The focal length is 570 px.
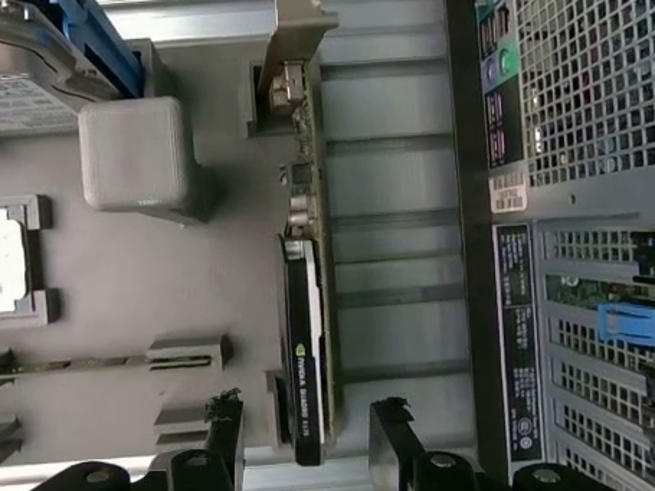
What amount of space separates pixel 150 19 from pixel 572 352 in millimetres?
262

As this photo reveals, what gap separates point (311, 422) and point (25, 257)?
160 millimetres

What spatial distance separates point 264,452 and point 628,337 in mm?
191

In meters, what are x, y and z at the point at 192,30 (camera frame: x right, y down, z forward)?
(-0.071, -0.112, 0.290)

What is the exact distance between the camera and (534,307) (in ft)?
0.955

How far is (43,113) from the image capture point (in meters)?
0.227

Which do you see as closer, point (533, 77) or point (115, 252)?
point (533, 77)

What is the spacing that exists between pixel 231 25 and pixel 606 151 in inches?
7.54

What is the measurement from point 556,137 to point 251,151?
142mm

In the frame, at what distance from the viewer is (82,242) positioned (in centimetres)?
27.9

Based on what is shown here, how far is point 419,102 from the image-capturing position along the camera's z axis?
30.1 centimetres

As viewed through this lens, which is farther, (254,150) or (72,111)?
(254,150)

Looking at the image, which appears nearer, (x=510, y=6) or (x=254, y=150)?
(x=510, y=6)

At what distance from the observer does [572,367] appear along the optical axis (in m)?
0.267

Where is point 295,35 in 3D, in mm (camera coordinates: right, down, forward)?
(-10, -66, 179)

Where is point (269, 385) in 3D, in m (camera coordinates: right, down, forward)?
(-0.030, 0.071, 0.287)

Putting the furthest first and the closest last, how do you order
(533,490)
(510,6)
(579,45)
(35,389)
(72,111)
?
(35,389)
(510,6)
(72,111)
(579,45)
(533,490)

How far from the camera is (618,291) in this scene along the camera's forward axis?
8.07 inches

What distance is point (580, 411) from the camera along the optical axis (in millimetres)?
259

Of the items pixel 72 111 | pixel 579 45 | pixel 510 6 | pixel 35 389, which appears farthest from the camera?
pixel 35 389

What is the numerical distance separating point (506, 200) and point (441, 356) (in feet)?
0.292

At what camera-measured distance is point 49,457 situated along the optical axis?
27.8 cm

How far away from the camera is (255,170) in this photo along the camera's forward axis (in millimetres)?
289
